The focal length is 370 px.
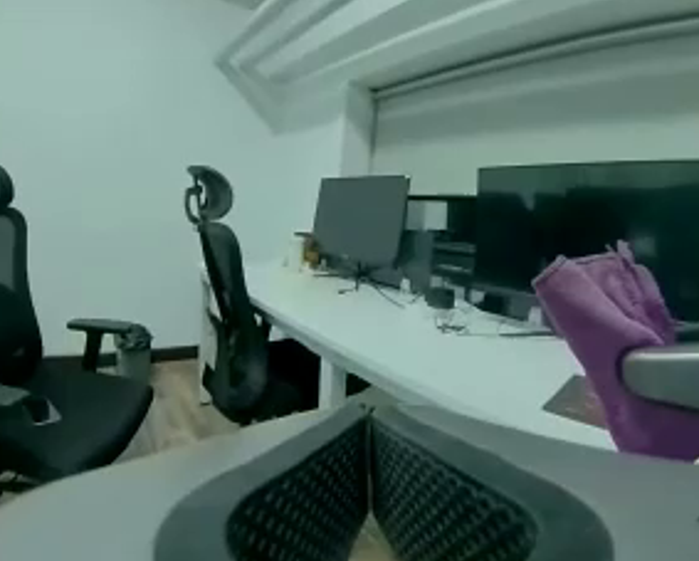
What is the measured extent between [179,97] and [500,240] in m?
2.070

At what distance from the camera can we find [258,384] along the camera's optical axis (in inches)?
46.16

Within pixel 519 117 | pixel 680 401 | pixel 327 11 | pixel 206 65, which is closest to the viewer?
pixel 680 401

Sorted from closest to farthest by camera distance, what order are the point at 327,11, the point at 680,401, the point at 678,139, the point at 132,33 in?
the point at 680,401 < the point at 678,139 < the point at 327,11 < the point at 132,33

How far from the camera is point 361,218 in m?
1.509

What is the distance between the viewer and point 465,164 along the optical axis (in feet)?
5.015

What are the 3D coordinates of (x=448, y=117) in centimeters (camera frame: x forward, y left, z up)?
(156.9, -45.6, 74.3)

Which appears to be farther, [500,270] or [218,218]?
[218,218]

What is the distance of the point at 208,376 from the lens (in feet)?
4.250

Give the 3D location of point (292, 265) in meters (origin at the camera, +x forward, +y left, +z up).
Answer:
(1.792, 0.275, 0.069)

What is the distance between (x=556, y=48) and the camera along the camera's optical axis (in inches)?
43.41

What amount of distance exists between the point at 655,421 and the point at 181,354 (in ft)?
8.223

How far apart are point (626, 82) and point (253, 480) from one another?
4.850ft

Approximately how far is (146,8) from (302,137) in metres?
1.308

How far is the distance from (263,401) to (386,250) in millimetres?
683

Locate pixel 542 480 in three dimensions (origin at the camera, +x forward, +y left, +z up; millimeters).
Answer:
(68, -38, -42)

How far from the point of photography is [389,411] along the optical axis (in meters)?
0.106

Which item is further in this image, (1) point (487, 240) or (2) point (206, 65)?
(2) point (206, 65)

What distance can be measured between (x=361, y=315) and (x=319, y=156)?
4.063 feet

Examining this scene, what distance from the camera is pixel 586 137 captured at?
3.636ft

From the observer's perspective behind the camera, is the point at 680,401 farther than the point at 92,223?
No

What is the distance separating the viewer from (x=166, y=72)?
1943 mm

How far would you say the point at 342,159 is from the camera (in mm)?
1883
